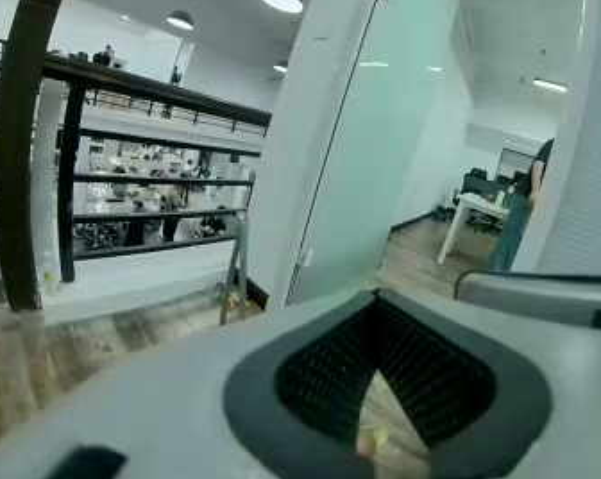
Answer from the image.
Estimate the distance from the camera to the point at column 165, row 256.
4.8 feet
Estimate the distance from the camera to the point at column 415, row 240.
10.9 feet
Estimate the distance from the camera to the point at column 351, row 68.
3.3 feet
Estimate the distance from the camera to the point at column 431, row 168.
12.8 feet
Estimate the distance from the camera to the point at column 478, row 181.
14.1 feet
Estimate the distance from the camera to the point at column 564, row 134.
1.8 feet
